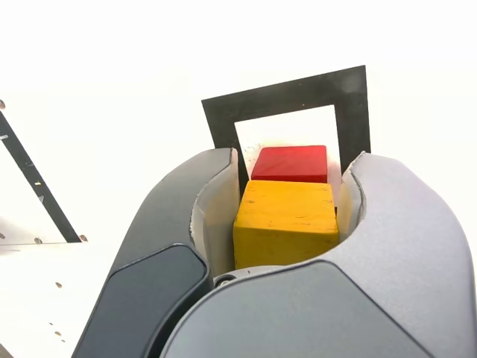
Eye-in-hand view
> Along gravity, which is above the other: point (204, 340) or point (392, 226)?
point (204, 340)
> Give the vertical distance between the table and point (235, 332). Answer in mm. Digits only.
145
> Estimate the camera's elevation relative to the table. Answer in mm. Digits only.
175
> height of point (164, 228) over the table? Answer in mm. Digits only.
120
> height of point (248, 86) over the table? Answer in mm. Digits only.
0
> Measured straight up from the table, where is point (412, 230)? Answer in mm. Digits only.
114
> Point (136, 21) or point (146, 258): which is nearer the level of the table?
point (136, 21)
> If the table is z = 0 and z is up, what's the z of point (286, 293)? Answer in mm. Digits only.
136
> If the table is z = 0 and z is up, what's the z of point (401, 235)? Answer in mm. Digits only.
116
